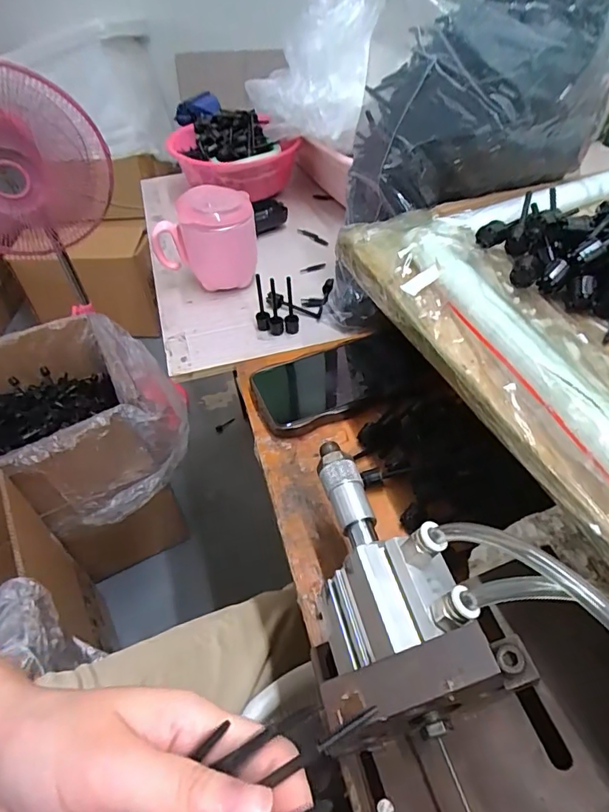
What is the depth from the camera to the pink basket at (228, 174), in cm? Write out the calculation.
Edges: (165, 146), (295, 163)
True span across the view ~ 18.6 cm
Apparent span = sqrt((295 - 165)**2 + (163 - 146)**2) = 131 px
Focal length ~ 480 px
Depth = focal length * true span / apparent span = 480 * 18.6 / 131 = 68.2 cm
